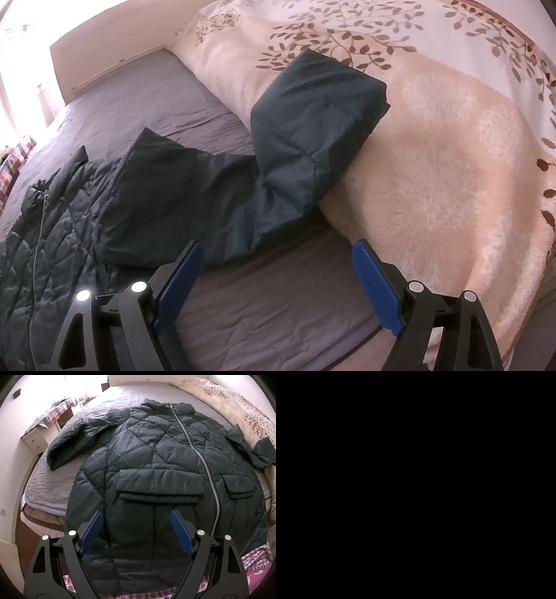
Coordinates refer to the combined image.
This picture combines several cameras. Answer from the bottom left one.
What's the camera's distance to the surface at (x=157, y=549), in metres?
0.131 metres.
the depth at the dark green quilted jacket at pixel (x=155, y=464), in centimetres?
18.0 centimetres.
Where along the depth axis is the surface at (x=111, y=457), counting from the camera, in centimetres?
19.7 centimetres.
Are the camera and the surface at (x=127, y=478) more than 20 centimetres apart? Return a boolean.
False
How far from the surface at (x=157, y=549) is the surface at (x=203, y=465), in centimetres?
18.2 centimetres.
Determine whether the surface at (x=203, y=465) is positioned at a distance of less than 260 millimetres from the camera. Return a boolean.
True
